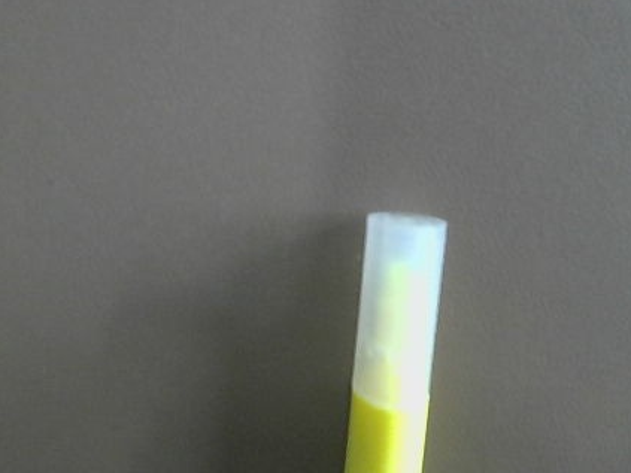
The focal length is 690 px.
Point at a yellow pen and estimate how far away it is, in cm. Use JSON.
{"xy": [405, 246], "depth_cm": 13.1}
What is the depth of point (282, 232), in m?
0.140
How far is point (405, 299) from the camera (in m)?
0.131
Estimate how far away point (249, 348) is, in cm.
14.3
